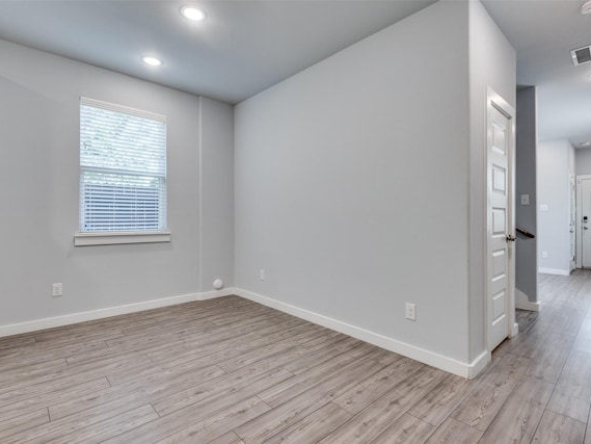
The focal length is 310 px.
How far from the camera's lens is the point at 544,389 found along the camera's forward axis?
6.46 feet

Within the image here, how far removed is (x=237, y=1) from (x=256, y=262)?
2.82m

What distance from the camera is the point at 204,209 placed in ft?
13.8

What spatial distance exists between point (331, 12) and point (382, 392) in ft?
9.03

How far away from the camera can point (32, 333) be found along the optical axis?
2.98 metres

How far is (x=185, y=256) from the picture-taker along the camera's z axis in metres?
4.04

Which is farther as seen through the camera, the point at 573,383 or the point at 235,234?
the point at 235,234

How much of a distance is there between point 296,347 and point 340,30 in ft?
8.96

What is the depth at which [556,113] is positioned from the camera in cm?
456

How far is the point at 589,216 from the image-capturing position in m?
6.65

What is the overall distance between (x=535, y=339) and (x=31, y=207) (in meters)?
4.90

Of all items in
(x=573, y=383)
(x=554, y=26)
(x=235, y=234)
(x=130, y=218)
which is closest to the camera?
(x=573, y=383)

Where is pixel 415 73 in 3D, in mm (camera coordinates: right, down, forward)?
(942, -1159, 2387)

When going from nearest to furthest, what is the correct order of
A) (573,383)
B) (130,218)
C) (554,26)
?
(573,383), (554,26), (130,218)

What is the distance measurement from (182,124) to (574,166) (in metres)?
8.22

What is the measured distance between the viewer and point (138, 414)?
1774mm

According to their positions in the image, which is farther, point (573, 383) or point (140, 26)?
point (140, 26)

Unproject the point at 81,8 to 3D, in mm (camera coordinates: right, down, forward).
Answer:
(-1636, -1631, 2409)

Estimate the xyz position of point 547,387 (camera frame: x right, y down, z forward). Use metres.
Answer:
(1.67, 1.09, 1.99)

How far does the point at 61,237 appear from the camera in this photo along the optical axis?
10.4ft

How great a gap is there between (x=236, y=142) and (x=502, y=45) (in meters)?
3.20

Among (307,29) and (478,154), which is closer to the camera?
(478,154)

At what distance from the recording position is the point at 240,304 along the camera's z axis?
3959 mm
